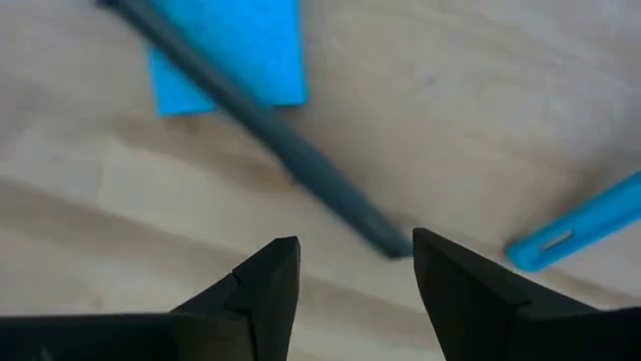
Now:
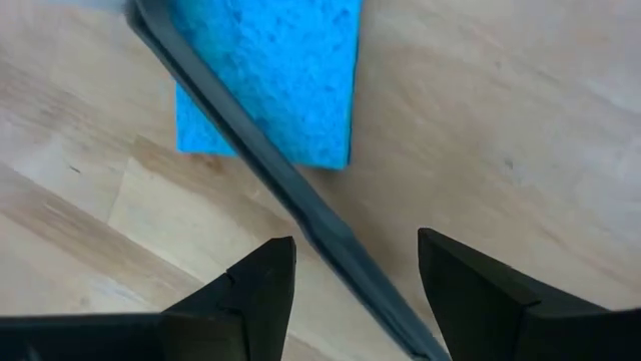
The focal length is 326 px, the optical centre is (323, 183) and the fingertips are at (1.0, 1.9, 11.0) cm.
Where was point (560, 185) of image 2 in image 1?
[471, 91]
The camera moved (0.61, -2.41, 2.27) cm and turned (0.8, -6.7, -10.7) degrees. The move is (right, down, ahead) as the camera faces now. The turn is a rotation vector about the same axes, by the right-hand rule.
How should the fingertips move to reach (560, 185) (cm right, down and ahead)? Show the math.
In image 1: (471, 91)
Lens distortion: small
Corrected for the turn = (471, 91) rotated by (-0.8, 6.7, 10.7) degrees = (534, 124)
Shift in y = 124 − 185 = -61 px
Pixels from centre = 124 − 183 = -59 px
Depth = (focal length × move down − pixels from centre × move ahead) ÷ shift = (326 × (-2.41) − (-59) × 2.27) ÷ (-61) = (-785.66 − (-133.93)) ÷ (-61) = -651.73 ÷ (-61) = 10.7 cm
Right of the camera = (x − centre x) × depth ÷ focal length = (560 − 323) × 10.7 ÷ 326 = 7.8 cm
Down from the camera = (y − centre y) × depth ÷ focal length = (185 − 183) × 10.7 ÷ 326 = 0.1 cm
From the fingertips = (right, down, depth) − fingertips = (7.8, 0.1, 10.7) − (1.0, 1.9, 11.0) = (6.8, -1.8, -0.3) cm
Is that point where the fingertips would close? no
